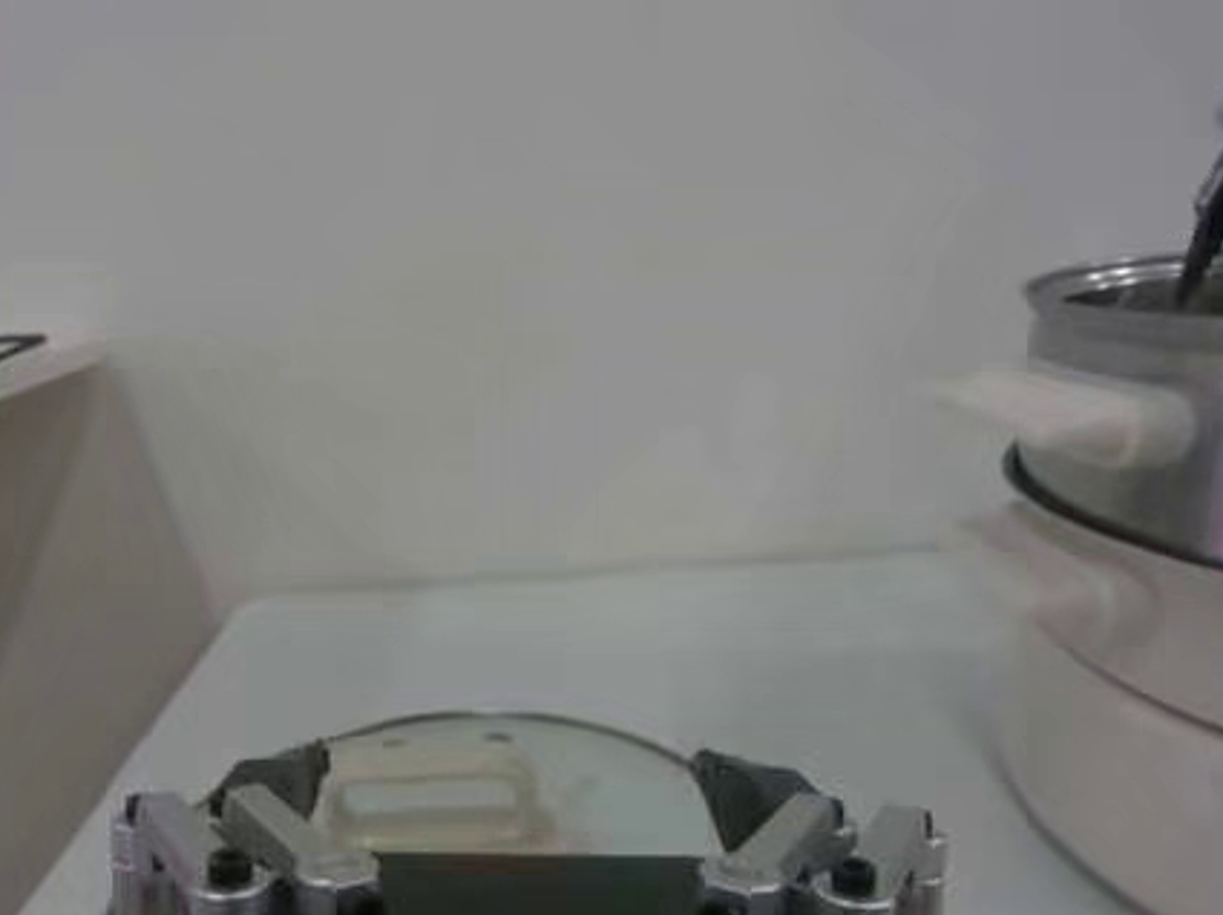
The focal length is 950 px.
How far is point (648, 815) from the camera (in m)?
0.423
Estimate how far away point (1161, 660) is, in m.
0.307
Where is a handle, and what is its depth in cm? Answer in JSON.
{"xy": [1103, 421], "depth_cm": 28.4}
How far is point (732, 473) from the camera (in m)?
0.682
